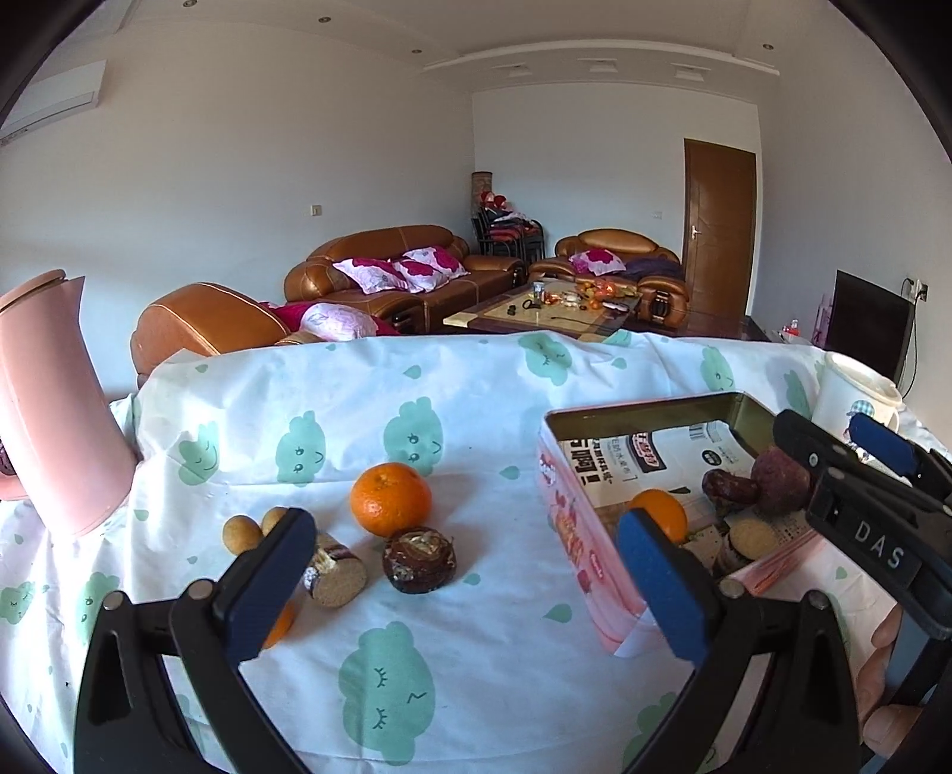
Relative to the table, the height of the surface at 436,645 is 0 mm.
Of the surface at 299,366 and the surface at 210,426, the surface at 210,426 is lower.
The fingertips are 72 mm off the table.
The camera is 167 mm above the table.
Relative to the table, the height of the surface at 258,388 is 47 mm.
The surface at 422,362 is 54 mm above the table.
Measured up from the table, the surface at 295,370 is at 54 mm.
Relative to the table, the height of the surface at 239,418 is 33 mm.
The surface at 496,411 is 25 mm above the table.
